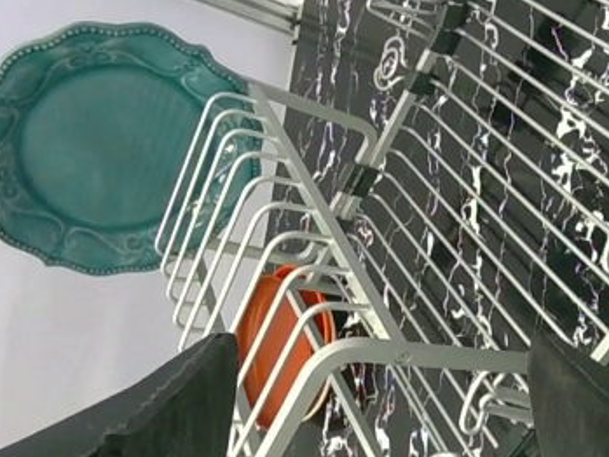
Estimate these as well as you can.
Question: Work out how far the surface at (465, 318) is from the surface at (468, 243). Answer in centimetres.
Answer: I'd say 6.5cm.

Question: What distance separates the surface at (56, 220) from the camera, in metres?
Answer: Around 0.533m.

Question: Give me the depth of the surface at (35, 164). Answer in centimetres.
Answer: Its depth is about 50.8cm.

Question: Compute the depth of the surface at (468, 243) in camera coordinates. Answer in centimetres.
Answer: 58.2cm, roughly.

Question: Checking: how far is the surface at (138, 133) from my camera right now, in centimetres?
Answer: I'd estimate 52.2cm.

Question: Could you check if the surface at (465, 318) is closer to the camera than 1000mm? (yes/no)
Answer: yes

